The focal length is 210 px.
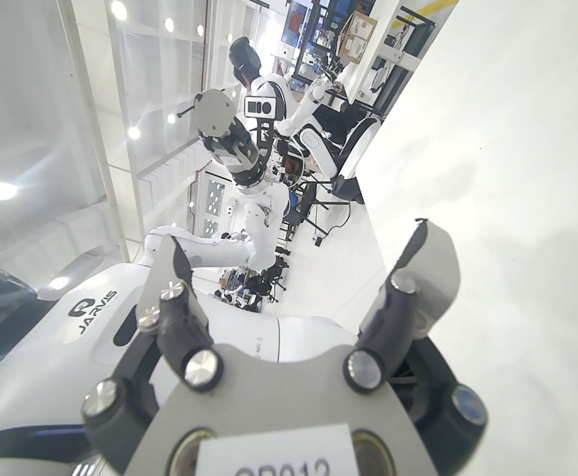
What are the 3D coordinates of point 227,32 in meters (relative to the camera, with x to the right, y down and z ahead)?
(-1.296, -4.368, 4.127)

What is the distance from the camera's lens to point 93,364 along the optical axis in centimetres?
31.4

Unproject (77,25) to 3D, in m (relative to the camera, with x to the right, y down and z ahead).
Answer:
(-2.422, -2.449, 2.298)

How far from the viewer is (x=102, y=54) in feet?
8.12

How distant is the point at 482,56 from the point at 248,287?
4630 millimetres

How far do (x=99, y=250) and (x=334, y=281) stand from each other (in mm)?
4577

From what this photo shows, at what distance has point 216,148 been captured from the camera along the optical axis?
0.963ft

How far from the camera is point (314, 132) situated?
5.329 ft

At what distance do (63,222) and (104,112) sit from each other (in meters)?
1.75

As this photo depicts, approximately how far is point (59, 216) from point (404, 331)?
4.75 m

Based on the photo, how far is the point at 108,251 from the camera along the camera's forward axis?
176.59 inches

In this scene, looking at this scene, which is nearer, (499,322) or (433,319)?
(433,319)

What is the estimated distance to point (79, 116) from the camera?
9.466 feet

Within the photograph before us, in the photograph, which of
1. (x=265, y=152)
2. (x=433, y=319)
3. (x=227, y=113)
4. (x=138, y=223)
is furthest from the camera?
(x=138, y=223)

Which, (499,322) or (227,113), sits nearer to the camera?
(499,322)

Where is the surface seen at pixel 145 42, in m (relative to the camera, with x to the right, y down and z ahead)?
(-2.239, -3.070, 3.145)

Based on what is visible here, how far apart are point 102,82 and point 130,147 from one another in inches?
34.34

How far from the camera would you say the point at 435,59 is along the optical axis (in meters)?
0.35

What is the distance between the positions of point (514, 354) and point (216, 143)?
1.211 ft

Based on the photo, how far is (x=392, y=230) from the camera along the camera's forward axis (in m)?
0.35

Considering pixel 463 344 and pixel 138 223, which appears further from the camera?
pixel 138 223

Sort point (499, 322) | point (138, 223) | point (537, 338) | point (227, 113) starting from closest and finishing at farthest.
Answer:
point (537, 338)
point (499, 322)
point (227, 113)
point (138, 223)

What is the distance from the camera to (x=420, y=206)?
0.989 feet
